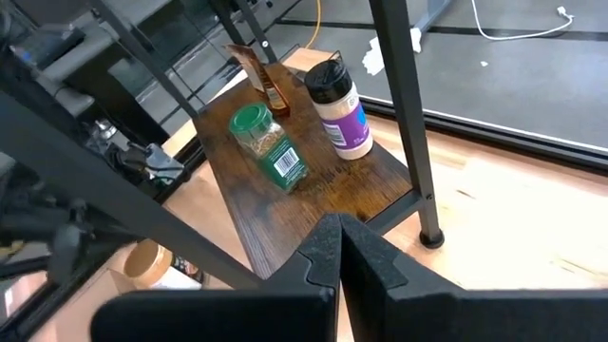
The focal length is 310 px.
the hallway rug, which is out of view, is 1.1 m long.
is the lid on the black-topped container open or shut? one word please shut
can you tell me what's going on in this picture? a dark gripper is reaching toward a small wooden shelf with metal legs that holds a few seasoning-style containers.
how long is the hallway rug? the hallway rug is 1.1 m long.
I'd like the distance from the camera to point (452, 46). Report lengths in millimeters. approx. 1872 mm
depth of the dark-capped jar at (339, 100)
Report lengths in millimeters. approx. 312 mm
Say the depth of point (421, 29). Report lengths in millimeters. approx. 2002 mm
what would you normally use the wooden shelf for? it's used for holding or storing things.
